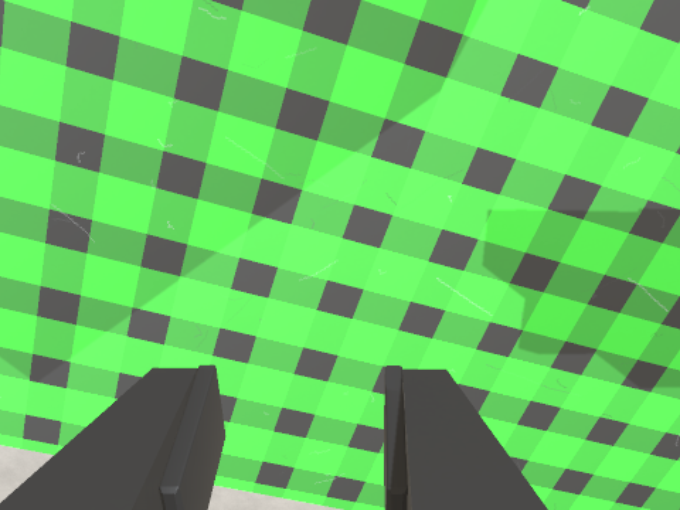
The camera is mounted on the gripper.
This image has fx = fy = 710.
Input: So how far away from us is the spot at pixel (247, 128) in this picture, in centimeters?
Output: 14.0
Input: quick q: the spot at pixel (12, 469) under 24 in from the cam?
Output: no
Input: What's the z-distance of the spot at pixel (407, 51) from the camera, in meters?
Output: 0.132
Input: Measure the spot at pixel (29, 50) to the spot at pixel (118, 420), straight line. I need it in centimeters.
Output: 8.5
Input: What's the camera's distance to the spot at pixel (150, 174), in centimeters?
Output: 14.5
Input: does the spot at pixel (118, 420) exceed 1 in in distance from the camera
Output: yes
